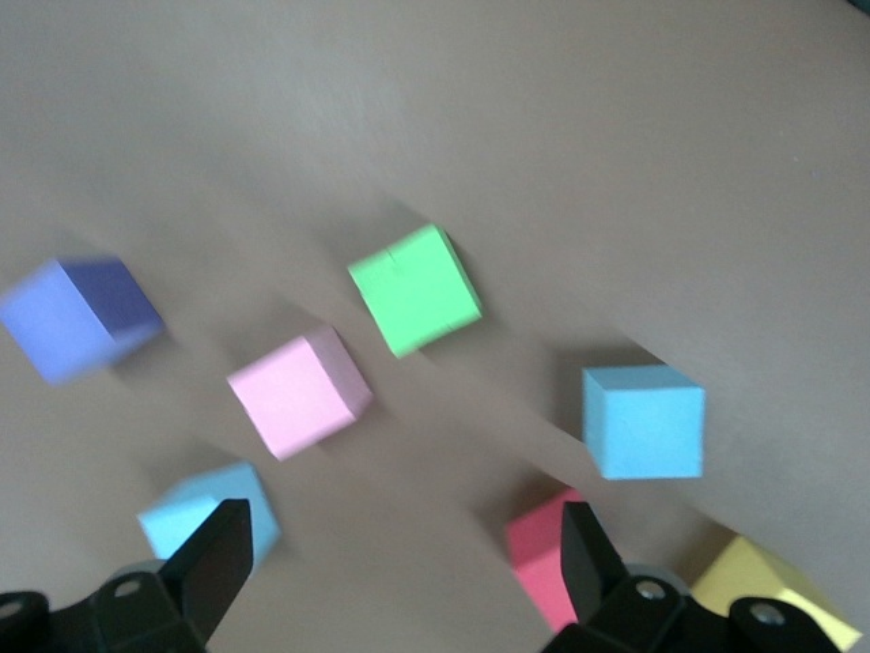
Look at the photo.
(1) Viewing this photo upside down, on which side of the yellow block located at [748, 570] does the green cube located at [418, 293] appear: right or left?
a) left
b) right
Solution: b
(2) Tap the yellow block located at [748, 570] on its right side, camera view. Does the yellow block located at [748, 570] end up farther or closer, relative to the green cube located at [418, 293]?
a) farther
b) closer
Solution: b
